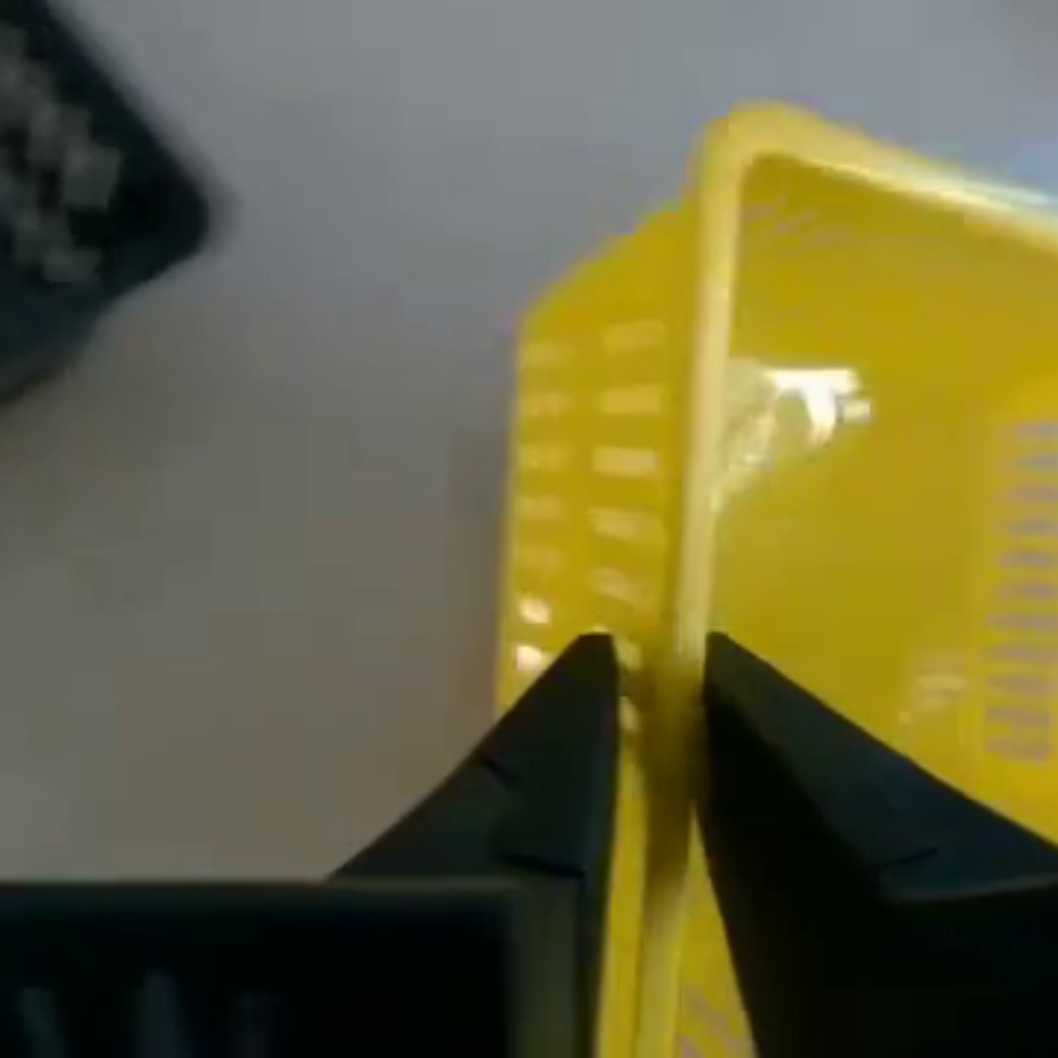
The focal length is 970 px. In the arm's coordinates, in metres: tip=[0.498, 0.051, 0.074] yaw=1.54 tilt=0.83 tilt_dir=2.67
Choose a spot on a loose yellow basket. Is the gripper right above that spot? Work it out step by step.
Loose yellow basket: at (938, 559)
Where the gripper would land: (494, 771)
Error right in the picture ~ 0.084 m
Error up in the picture ~ 0.043 m
Picture right, in the arm's axes = (cos(yaw), sin(yaw)) = (cos(1.54), sin(1.54)) = (0.031, 1.000)
Picture up, in the arm's axes = (-sin(yaw), cos(yaw)) = (-1.000, 0.031)
Move = error right * picture right + error up * picture up = 0.084 * (0.031, 1.000) + 0.043 * (-1.000, 0.031) = (-0.040, 0.085) m
Goal = tip + move = (0.498, 0.051) + (-0.040, 0.085) = (0.458, 0.136) m
Distance to move = sqrt((-0.040)**2 + 0.085**2) = 0.094 m
Lined up (within 0.02 m)? 0.094 >= 0.02, so no
